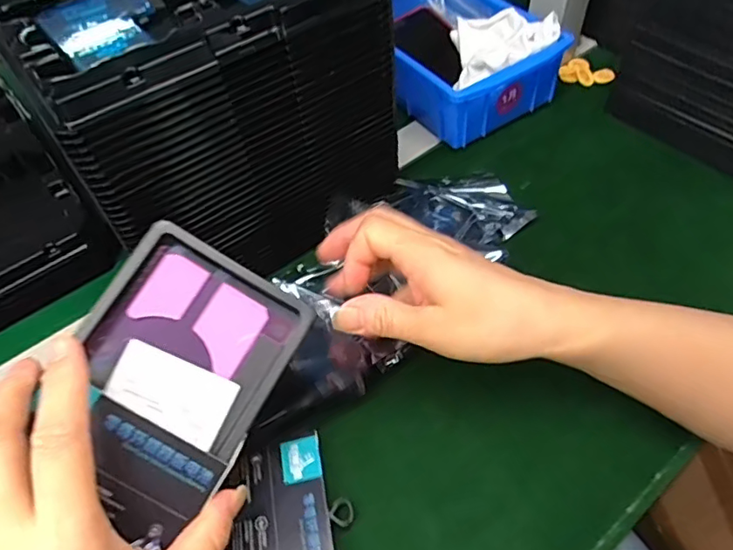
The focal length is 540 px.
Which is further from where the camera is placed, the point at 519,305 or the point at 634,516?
the point at 634,516

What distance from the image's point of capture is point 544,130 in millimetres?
513

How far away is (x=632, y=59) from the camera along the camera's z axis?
1.553 ft

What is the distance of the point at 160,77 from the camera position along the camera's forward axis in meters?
0.282

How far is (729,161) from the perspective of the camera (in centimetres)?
44.8

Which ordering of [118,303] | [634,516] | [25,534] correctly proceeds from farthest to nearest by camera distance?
[634,516], [118,303], [25,534]

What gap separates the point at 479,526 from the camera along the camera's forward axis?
30.5 centimetres

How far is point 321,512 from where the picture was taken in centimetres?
29.9

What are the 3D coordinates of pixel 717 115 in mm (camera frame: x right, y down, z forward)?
(285, -129, 435)

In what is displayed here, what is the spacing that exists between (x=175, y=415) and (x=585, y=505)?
229mm

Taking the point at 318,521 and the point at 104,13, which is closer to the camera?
the point at 318,521

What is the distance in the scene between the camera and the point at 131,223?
12.60 inches

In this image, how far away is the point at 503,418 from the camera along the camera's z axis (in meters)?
0.333

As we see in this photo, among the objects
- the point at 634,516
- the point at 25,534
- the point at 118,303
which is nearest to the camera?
the point at 25,534

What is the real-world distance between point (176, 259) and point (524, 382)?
219 millimetres

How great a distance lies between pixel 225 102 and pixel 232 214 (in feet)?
0.247

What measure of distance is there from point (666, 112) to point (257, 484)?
0.445 metres

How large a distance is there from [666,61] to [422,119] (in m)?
0.208

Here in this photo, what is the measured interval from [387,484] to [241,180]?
20.8 centimetres

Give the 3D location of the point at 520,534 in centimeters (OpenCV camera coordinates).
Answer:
(8.5, 14.3, 30.0)

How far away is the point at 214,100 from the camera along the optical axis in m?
0.306

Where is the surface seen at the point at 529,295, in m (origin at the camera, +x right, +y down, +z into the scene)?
(0.084, 0.010, 0.278)

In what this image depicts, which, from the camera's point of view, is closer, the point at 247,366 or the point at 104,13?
the point at 247,366
